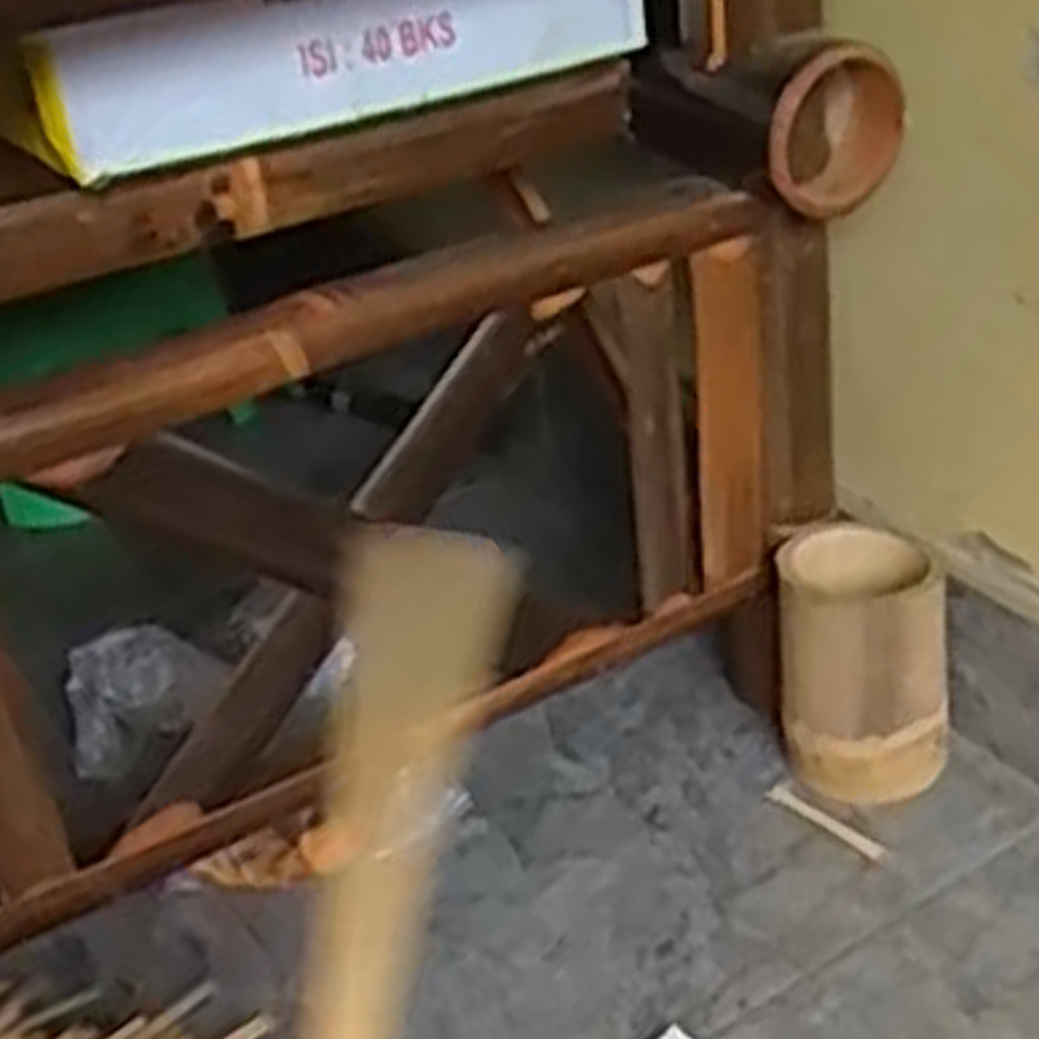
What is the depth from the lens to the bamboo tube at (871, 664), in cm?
88.6
